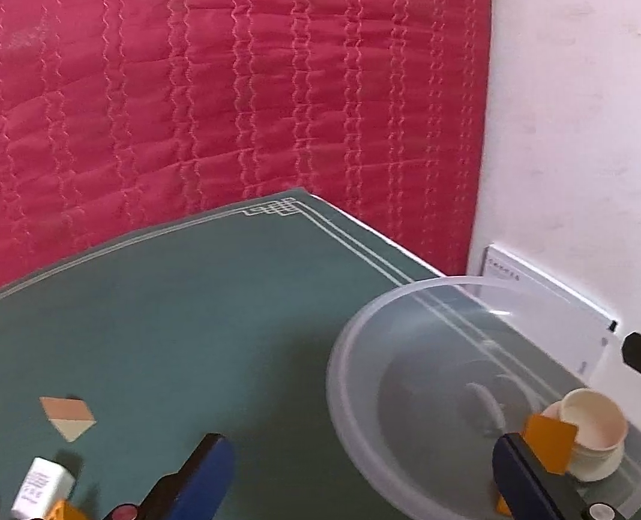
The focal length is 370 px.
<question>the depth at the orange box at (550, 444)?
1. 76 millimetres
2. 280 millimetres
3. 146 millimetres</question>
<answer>3</answer>
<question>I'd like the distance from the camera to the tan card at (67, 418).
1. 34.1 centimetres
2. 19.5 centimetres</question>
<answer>2</answer>
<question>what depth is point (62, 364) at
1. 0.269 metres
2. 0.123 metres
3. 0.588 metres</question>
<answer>1</answer>
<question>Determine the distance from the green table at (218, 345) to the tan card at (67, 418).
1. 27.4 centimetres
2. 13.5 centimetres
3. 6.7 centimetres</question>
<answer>2</answer>
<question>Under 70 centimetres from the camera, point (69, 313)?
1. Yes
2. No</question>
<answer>1</answer>
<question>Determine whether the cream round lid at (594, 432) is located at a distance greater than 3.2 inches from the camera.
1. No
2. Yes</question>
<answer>2</answer>
